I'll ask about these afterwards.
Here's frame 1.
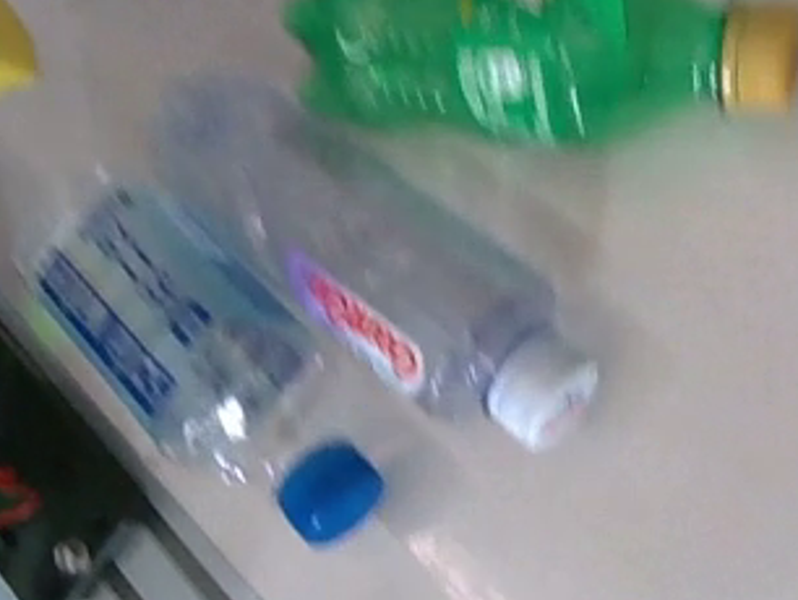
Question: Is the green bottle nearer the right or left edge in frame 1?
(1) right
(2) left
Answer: 1

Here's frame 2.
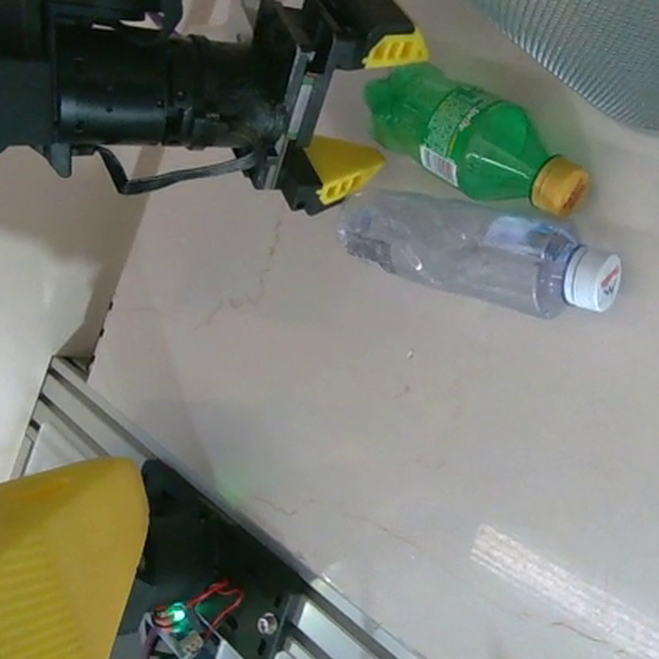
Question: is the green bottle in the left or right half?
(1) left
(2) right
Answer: 2

